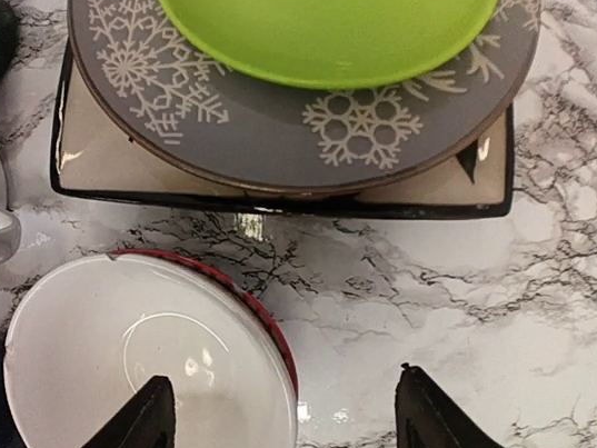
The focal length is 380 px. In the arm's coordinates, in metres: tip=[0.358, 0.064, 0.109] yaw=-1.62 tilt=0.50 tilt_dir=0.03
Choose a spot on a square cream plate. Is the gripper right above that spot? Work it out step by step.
Square cream plate: at (87, 159)
Where the gripper would land: (283, 368)
Offset right in the picture ≈ -0.088 m
Offset up in the picture ≈ 0.074 m
Picture right, in the arm's axes = (cos(yaw), sin(yaw)) = (cos(-1.62), sin(-1.62)) = (-0.049, -0.999)
Picture up, in the arm's axes = (-sin(yaw), cos(yaw)) = (0.999, -0.049)
Move = offset right × picture right + offset up × picture up = -0.088 × (-0.049, -0.999) + 0.074 × (0.999, -0.049) = (0.078, 0.084) m
New position = tip + move = (0.358, 0.064) + (0.078, 0.084) = (0.436, 0.148) m
Distance to move = √(0.078² + 0.084²) = 0.115 m
Lined up (within 0.02 m)? 0.115 ≥ 0.02, so no
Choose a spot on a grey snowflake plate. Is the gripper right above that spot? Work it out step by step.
Grey snowflake plate: at (265, 137)
Where the gripper would land: (283, 368)
Offset right in the picture ≈ -0.007 m
Offset up in the picture ≈ 0.077 m
Picture right, in the arm's axes = (cos(yaw), sin(yaw)) = (cos(-1.62), sin(-1.62)) = (-0.049, -0.999)
Picture up, in the arm's axes = (-sin(yaw), cos(yaw)) = (0.999, -0.049)
Move = offset right × picture right + offset up × picture up = -0.007 × (-0.049, -0.999) + 0.077 × (0.999, -0.049) = (0.077, 0.003) m
New position = tip + move = (0.358, 0.064) + (0.077, 0.003) = (0.435, 0.067) m
Distance to move = √(0.077² + 0.003²) = 0.077 m
Lined up (within 0.02 m)? 0.077 ≥ 0.02, so no
